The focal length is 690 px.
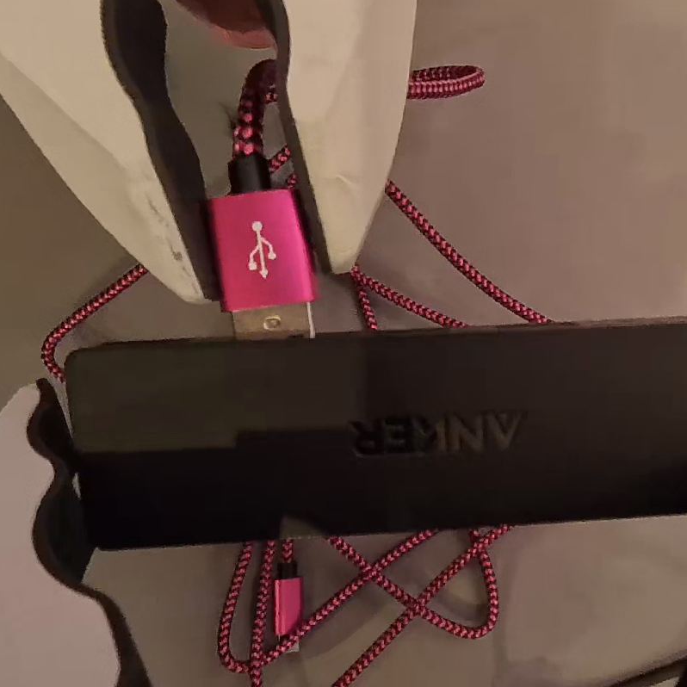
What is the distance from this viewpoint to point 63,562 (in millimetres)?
96

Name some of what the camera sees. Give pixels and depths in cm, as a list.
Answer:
- plug [263, 258]: 10.7 cm
- black hub [421, 422]: 10.3 cm

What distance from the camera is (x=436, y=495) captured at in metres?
0.104

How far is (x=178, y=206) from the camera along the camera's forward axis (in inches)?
4.06

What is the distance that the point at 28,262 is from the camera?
262 millimetres

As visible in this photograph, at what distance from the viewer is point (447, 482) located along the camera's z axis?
4.06 inches

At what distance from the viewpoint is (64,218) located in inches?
10.41

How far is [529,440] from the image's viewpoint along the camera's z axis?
102 mm

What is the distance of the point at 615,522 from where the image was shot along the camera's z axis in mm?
214
